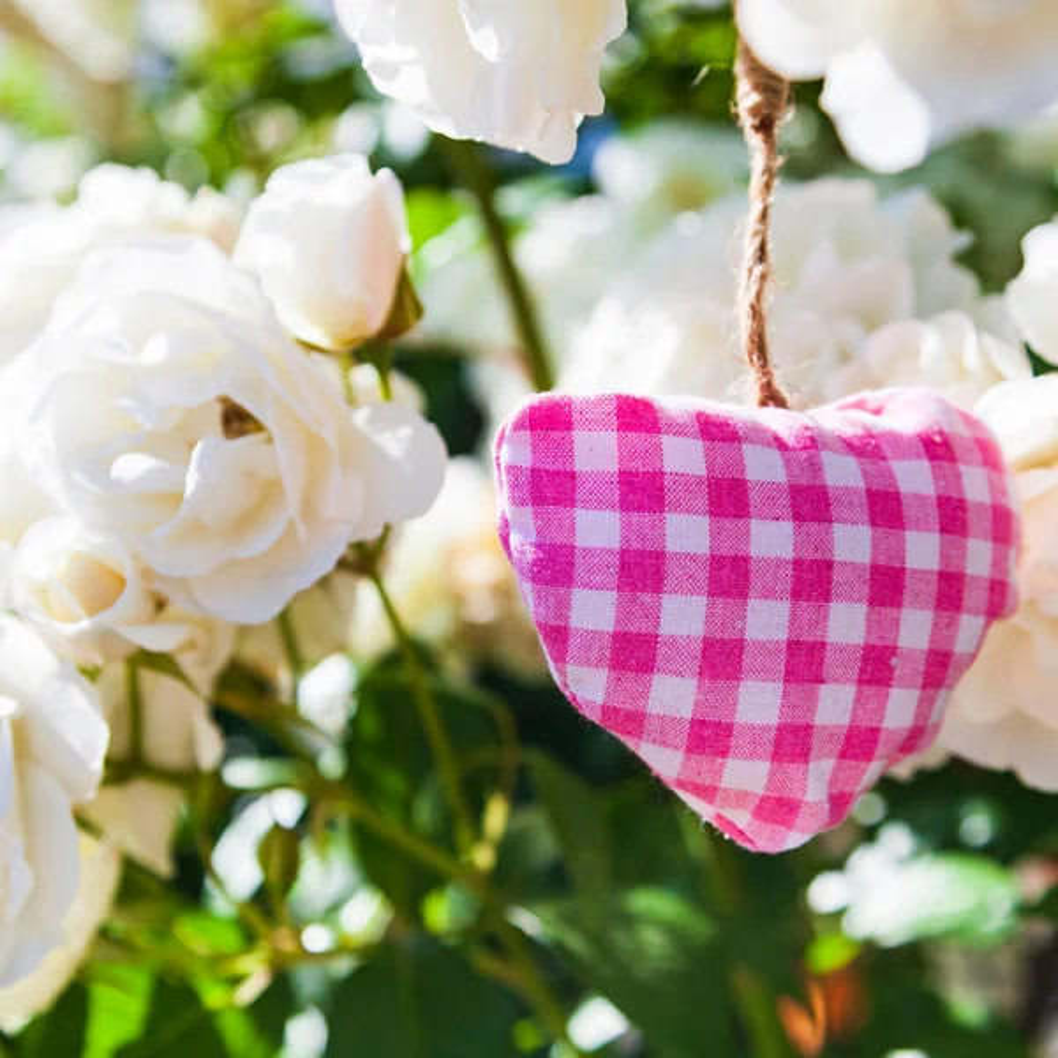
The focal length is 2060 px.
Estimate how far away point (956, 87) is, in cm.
30.1
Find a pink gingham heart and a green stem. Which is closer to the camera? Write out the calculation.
Pink gingham heart: at (760, 584), depth ≈ 30.9 cm
Green stem: at (431, 723), depth ≈ 40.7 cm
Depths: 30.9 < 40.7
Closer: pink gingham heart
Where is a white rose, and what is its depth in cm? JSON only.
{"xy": [208, 432], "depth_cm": 36.2}
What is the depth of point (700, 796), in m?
0.32
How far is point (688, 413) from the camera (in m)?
0.31
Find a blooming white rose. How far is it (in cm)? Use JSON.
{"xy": [819, 304], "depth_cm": 38.8}
